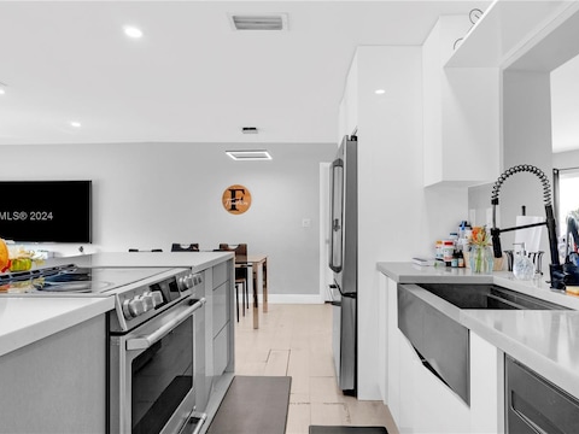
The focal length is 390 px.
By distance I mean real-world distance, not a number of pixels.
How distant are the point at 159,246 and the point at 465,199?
190 inches

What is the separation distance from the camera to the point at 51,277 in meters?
1.39

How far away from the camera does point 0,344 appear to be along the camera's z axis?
26.4 inches

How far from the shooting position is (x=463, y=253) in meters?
2.36

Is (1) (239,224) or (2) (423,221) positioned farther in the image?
(1) (239,224)

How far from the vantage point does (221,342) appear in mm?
2557

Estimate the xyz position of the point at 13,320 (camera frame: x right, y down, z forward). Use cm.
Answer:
(-57, 21, 79)

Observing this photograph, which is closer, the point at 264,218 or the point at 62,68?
the point at 62,68

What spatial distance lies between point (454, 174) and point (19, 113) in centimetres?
481

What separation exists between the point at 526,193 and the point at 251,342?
2.71m

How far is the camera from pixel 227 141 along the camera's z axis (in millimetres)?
6097

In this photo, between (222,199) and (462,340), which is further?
(222,199)

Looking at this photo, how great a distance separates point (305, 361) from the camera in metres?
3.31

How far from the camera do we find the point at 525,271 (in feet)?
5.68

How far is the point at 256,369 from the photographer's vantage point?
311cm

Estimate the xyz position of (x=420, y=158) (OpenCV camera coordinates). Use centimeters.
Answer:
(88, -40, 263)

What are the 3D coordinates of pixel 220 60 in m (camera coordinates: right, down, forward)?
(-0.55, -1.23, 3.05)

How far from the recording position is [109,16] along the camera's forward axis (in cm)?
240

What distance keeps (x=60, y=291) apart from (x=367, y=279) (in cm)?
194

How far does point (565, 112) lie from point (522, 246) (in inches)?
151

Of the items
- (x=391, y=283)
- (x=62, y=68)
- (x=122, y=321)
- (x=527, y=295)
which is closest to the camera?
(x=122, y=321)

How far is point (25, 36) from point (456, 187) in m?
3.12

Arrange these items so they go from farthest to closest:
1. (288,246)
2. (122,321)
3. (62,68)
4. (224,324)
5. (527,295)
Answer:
(288,246) → (62,68) → (224,324) → (527,295) → (122,321)
